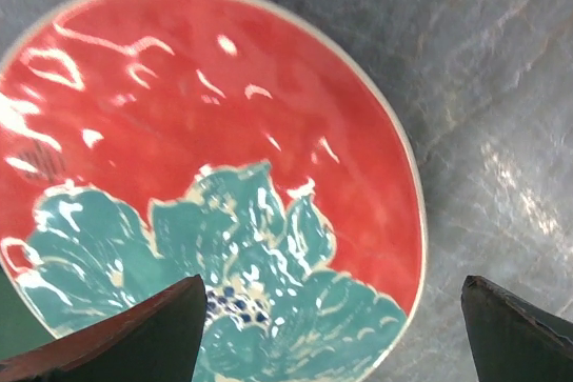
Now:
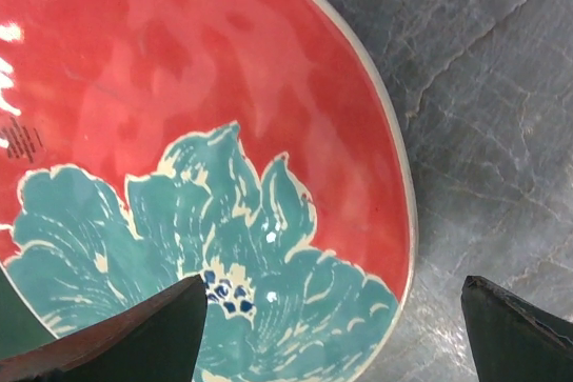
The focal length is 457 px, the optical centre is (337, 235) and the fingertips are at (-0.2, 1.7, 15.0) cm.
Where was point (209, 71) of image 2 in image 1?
[246, 117]
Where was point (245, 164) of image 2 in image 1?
[273, 197]
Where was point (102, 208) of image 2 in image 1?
[123, 228]
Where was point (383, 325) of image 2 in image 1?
[392, 335]
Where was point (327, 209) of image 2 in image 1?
[346, 238]
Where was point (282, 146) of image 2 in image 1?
[309, 184]
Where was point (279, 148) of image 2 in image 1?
[306, 186]
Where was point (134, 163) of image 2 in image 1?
[161, 190]
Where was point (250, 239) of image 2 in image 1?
[271, 260]
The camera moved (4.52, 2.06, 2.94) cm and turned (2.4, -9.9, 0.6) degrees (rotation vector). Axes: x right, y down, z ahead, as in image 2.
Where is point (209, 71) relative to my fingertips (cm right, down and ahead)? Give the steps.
Match in image 1: (246, 117)
Lens distortion: small
With the camera's turn undone = (246, 117) rotated by (-2.4, 9.9, -0.6) degrees = (326, 140)
Disparity in x = 326 − 209 = 117 px
Pixels from centre = 326 − 337 = -11 px
Depth = (focal length × move right − pixels from centre × move ahead) / disparity = (457 × 4.52 − (-11) × 2.94) / 117 = (2065.64 − (-32.34)) / 117 = 2097.98 / 117 = 17.9 cm
Right of the camera = (x − centre x) × depth / focal length = (209 − 337) × 17.9 / 457 = -5.0 cm
Down from the camera = (y − centre y) × depth / focal length = (71 − 235) × 17.9 / 457 = -6.4 cm
Offset = (right, down, depth) − fingertips = (-5.0, -6.4, 17.9) − (-0.2, 1.7, 15.0) = (-4.8, -8.1, 2.9) cm
Is that point where the fingertips would close? no
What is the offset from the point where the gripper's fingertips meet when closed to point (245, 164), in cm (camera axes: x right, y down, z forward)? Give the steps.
Match in image 1: (273, 197)
Lens distortion: small
With the camera's turn undone = (273, 197) rotated by (-2.4, 9.9, -0.6) degrees = (352, 217)
Disparity in x = 352 − 245 = 107 px
Pixels from centre = 352 − 337 = 15 px
Depth = (focal length × move right − pixels from centre × move ahead) / disparity = (457 × 4.52 − 15 × 2.94) / 107 = (2065.64 − 44.1) / 107 = 2021.54 / 107 = 18.9 cm
Right of the camera = (x − centre x) × depth / focal length = (245 − 337) × 18.9 / 457 = -3.8 cm
Down from the camera = (y − centre y) × depth / focal length = (164 − 235) × 18.9 / 457 = -2.9 cm
Offset = (right, down, depth) − fingertips = (-3.8, -2.9, 18.9) − (-0.2, 1.7, 15.0) = (-3.6, -4.6, 3.9) cm
Is that point where the fingertips would close? no
